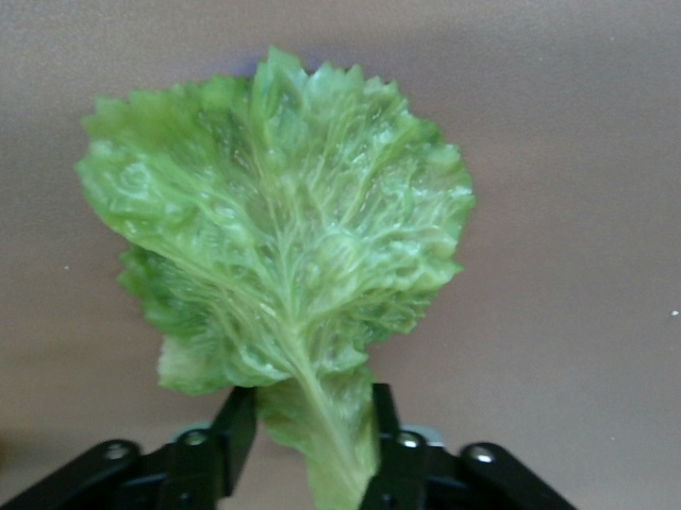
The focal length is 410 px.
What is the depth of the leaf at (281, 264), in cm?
11.5
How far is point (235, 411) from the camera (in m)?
0.135
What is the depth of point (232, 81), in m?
0.109
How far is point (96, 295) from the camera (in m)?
0.144
